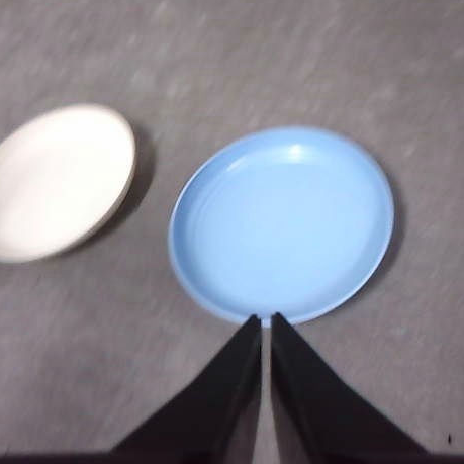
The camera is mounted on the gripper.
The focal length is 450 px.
1. whats the distance gripper tips -> the blue plate at [283, 224]
About 11.6 inches.
